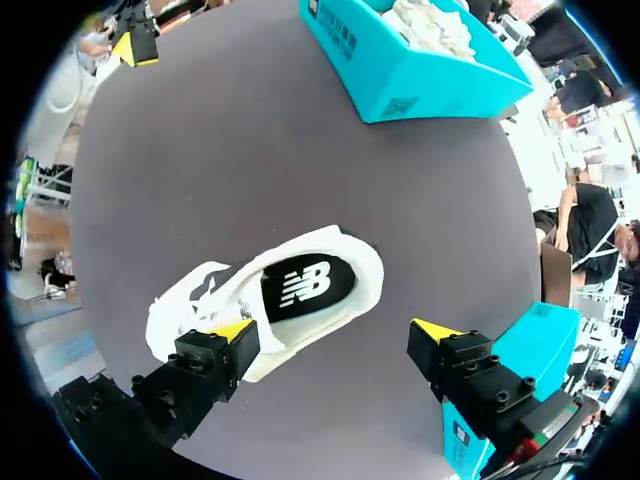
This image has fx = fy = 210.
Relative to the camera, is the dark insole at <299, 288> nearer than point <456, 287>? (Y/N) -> Y
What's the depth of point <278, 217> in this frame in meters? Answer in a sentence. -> The estimated depth of point <278, 217> from the camera is 0.234 m.
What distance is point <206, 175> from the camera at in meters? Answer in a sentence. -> The range from the camera to point <206, 175> is 0.221 m.
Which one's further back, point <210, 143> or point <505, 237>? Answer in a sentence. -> Of point <210, 143> and point <505, 237>, the one with the larger depth is point <505, 237>.
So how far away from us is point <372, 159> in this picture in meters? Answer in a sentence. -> The camera sees point <372, 159> at a depth of 0.249 m.
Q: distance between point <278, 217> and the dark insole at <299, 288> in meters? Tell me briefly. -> Straight-line distance, point <278, 217> to the dark insole at <299, 288>: 0.088 m.
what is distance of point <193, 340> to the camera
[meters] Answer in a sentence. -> The camera sees point <193, 340> at a depth of 0.064 m.
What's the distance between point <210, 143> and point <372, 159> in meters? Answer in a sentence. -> The real-world distance between point <210, 143> and point <372, 159> is approximately 0.217 m.
